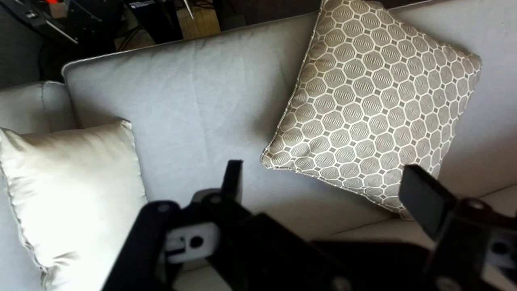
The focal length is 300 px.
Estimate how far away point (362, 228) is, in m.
0.84
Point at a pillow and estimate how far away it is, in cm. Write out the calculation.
Position in the image: (372, 97)
Endpoints: (341, 189), (407, 23)
Size in pixels = √((407 - 341)² + (189 - 23)²) = 179 px
True size ≈ 42.7 cm
Distance = focal length × true size / size in pixels = 300 × 42.7 / 179 = 71.6 cm
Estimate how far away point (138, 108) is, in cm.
75.3
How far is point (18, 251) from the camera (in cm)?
66.7
